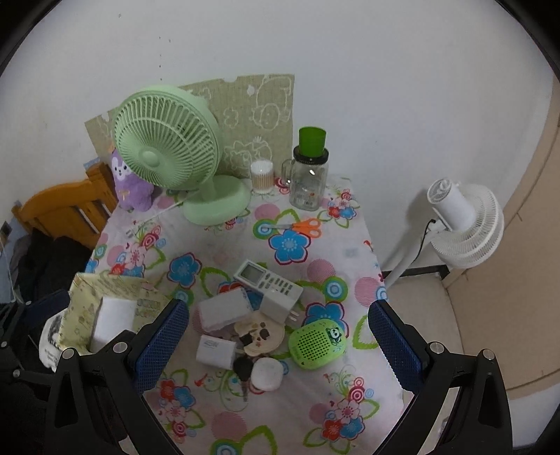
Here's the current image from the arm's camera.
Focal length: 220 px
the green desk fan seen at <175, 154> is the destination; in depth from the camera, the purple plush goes closer
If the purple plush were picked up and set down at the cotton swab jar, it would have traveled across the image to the right.
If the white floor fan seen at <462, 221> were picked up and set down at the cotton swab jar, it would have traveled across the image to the left.
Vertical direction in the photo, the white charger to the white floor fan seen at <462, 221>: up.
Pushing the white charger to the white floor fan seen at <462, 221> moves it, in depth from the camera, farther
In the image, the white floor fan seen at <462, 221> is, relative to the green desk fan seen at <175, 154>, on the right.
